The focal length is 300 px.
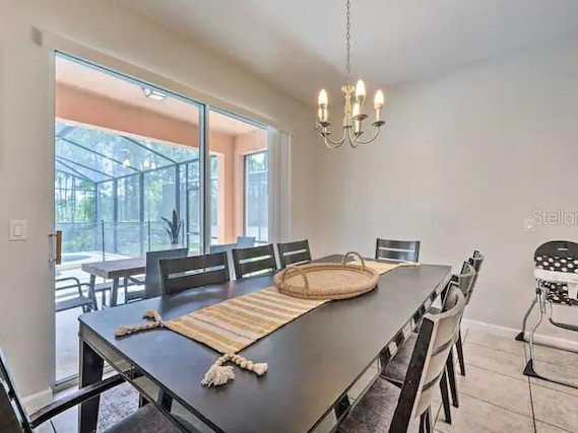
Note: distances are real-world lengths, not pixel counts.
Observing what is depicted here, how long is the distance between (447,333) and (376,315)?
0.39 meters

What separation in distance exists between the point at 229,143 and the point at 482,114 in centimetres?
289

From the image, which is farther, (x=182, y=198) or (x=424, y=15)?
(x=182, y=198)

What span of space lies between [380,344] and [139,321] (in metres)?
0.90

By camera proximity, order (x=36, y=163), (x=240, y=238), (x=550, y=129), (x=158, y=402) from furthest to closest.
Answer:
(x=240, y=238) → (x=550, y=129) → (x=36, y=163) → (x=158, y=402)

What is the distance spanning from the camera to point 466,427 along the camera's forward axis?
5.46ft

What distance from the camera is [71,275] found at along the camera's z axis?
2355mm

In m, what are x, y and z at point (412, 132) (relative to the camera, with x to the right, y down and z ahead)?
(1.42, -0.96, 3.45)

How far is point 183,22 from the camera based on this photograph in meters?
2.37

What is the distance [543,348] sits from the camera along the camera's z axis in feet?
8.62

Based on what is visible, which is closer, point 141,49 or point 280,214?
point 141,49

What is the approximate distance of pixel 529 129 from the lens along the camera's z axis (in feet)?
9.11

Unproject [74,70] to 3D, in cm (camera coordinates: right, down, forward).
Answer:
(-153, -105, 219)

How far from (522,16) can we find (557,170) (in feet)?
4.32

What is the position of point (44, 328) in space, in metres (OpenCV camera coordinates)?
(-1.49, 0.68, 1.86)

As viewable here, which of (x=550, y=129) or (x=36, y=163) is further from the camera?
(x=550, y=129)

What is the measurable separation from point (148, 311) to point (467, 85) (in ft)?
11.5

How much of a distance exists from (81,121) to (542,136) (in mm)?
3966

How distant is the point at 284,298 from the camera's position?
149cm

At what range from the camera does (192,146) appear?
9.71 ft

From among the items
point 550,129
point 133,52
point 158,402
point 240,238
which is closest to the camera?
point 158,402

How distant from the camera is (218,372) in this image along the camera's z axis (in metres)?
0.78

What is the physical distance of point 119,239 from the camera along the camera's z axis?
2598 millimetres
